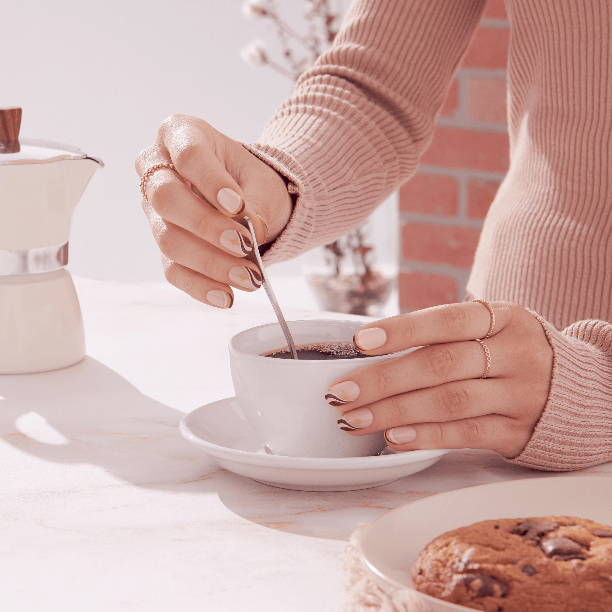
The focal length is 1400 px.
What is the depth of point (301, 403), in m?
0.767
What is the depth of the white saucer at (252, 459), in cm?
74.1
